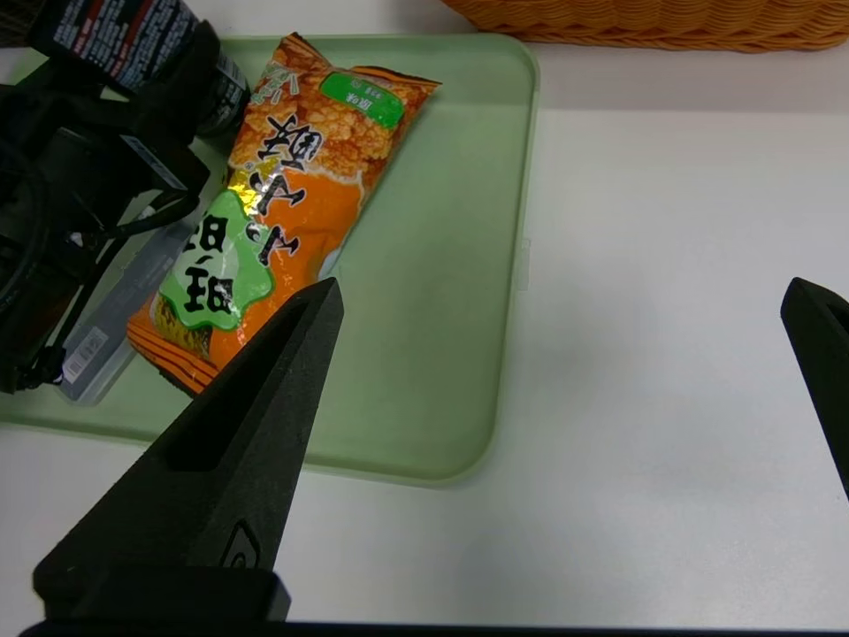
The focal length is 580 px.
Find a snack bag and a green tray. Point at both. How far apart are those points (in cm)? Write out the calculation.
Snack bag: pixel (331, 116), depth ≈ 30.0 cm
Green tray: pixel (424, 266), depth ≈ 33.4 cm
Difference in the image plane ≈ 8.8 cm
Depth difference = 33.4 - 30.0 = 3.4 cm
Distance = sqrt(difference in the image plane^2 + depth difference^2) = sqrt(8.8^2 + 3.4^2) = 9.4 cm
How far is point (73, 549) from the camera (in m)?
0.061
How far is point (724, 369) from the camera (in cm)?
29.6
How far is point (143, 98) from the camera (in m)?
0.286
